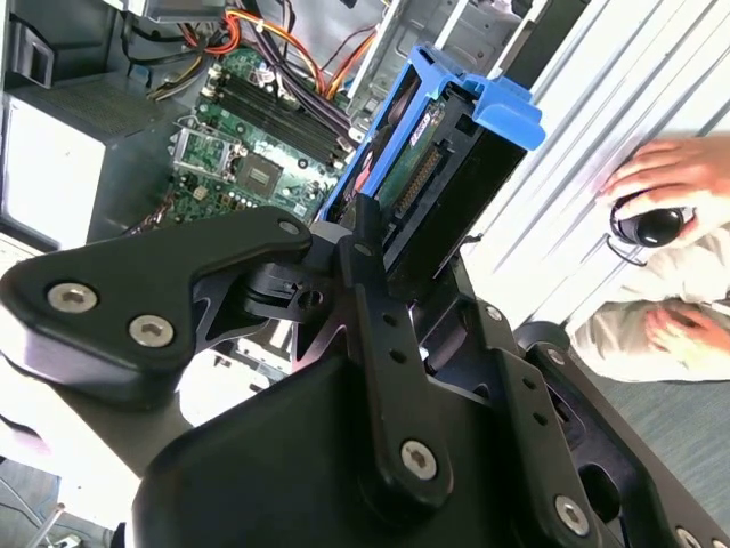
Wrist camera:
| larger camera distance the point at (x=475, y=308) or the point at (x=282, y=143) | The point at (x=282, y=143) |
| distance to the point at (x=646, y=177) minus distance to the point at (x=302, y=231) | 12.7 in |
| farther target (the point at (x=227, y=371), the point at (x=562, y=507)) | The point at (x=227, y=371) |
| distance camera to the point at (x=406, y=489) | 2.4 in |
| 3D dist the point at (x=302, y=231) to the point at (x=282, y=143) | 15.8 in |
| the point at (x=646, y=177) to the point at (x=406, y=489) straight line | 18.7 in |
